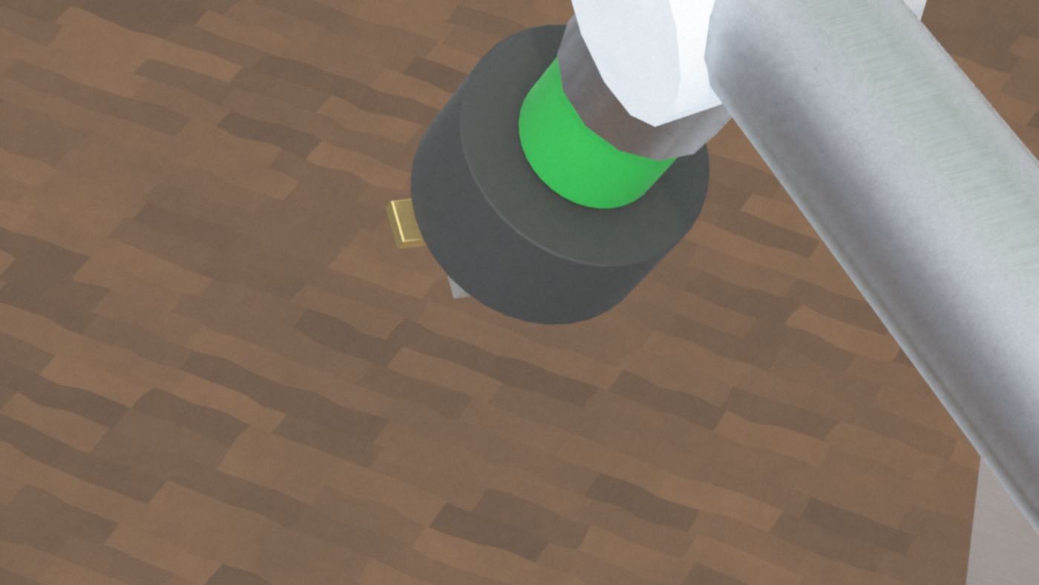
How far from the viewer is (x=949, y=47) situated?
2601 mm

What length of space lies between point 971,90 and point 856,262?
0.056 metres

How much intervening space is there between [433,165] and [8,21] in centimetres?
159.7

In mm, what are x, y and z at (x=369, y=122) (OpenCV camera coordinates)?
(-108, -123, 2545)

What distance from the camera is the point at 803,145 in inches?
35.33

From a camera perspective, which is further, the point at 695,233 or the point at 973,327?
the point at 695,233

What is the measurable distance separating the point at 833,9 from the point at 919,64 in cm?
3.3

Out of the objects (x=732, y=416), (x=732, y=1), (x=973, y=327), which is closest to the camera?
(x=973, y=327)

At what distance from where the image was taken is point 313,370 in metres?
2.361

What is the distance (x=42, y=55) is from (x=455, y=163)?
1.577m

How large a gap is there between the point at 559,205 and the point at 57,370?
4.391 feet

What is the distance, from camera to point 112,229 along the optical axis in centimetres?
246.4

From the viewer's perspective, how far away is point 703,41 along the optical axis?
0.946 metres

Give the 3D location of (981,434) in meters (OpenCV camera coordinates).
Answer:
(0.108, 0.033, 0.823)

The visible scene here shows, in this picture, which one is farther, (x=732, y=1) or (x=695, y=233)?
(x=695, y=233)

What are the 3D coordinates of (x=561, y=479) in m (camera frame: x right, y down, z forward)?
(0.027, 0.121, 2.286)

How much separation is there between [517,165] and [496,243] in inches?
0.96

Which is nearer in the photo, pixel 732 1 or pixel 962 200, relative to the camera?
pixel 962 200

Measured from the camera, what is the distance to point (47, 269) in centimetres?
243.5

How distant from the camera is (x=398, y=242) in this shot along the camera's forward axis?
1097mm

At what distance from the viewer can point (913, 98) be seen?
883 millimetres

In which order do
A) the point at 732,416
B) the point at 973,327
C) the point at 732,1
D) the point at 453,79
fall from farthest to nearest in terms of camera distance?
1. the point at 453,79
2. the point at 732,416
3. the point at 732,1
4. the point at 973,327

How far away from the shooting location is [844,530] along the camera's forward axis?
88.61 inches
